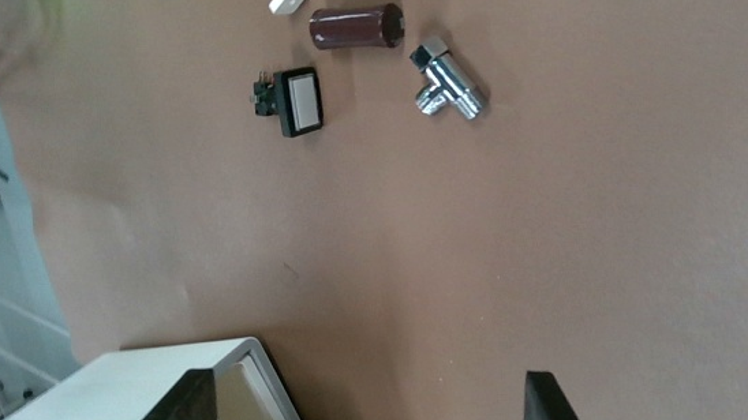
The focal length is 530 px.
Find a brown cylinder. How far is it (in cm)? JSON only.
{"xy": [354, 26], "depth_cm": 35.2}
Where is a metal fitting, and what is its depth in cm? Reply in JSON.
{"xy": [448, 83], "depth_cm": 34.1}
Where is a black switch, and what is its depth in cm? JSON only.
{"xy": [296, 100], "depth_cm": 40.2}
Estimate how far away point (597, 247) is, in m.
0.350
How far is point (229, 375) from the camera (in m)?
0.556
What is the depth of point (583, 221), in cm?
34.9
